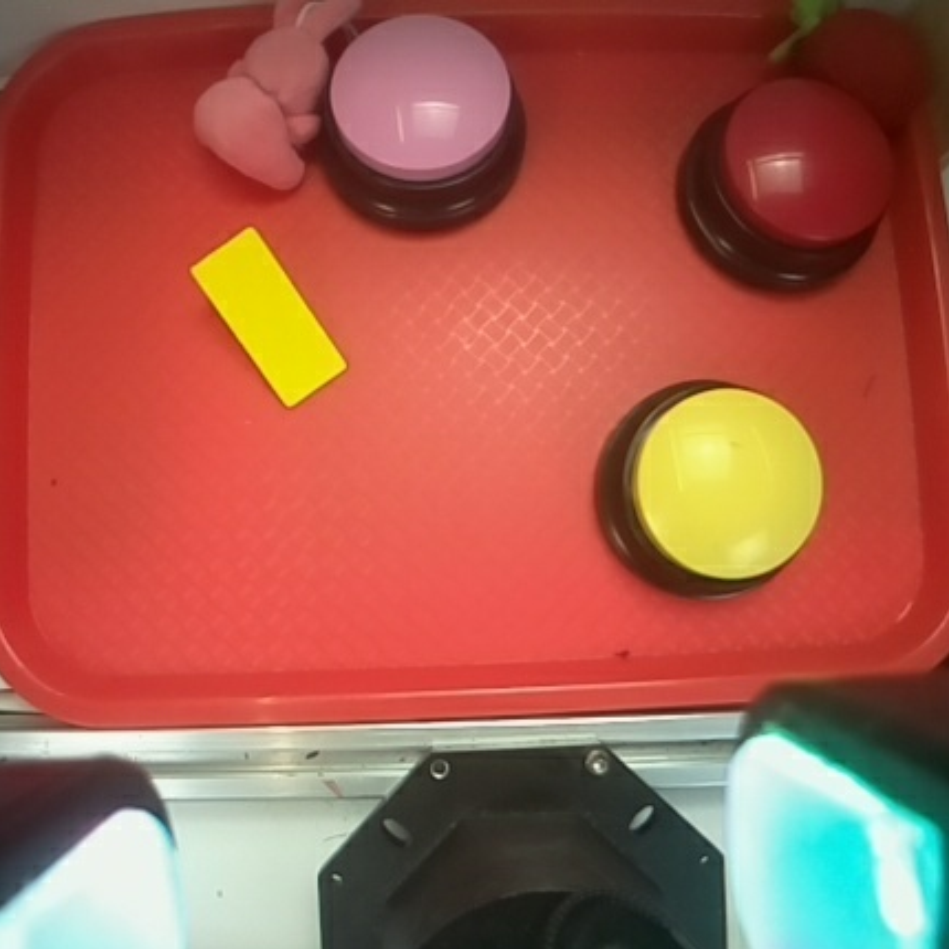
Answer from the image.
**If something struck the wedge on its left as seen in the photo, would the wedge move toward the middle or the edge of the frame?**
The middle

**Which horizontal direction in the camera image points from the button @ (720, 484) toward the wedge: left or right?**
Left

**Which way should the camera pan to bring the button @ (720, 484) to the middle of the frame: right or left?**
Right

